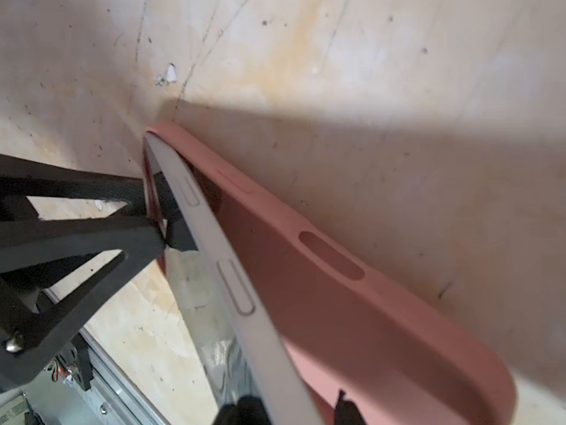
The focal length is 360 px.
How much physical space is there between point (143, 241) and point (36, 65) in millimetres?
146

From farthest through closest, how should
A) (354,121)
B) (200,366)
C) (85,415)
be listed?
(85,415), (200,366), (354,121)

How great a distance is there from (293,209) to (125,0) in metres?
0.102

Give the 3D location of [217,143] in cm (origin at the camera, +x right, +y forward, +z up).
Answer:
(-2.4, 13.7, 2.4)

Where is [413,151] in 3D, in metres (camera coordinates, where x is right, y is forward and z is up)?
(0.033, 0.091, 0.014)

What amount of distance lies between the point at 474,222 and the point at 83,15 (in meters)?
0.180

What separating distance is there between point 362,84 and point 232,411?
0.271 feet

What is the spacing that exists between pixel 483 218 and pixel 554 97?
0.090 ft

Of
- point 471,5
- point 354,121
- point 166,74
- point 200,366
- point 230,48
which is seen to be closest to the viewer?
point 471,5

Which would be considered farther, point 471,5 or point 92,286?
point 92,286

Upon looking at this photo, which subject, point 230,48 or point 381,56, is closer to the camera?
point 381,56

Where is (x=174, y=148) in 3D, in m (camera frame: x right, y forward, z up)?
(-0.039, 0.132, 0.021)

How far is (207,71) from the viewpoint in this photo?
128mm

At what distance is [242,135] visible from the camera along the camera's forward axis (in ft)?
0.417

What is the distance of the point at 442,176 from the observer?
0.289ft

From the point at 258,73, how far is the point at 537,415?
119 millimetres

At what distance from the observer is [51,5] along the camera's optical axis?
0.185 meters

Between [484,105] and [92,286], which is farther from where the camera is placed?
[92,286]

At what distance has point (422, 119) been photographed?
3.43 inches

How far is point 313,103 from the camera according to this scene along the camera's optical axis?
0.344ft

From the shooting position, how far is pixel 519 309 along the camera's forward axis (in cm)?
8.7

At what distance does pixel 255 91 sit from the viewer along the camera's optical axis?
0.386 feet

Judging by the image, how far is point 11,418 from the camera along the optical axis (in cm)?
78.4
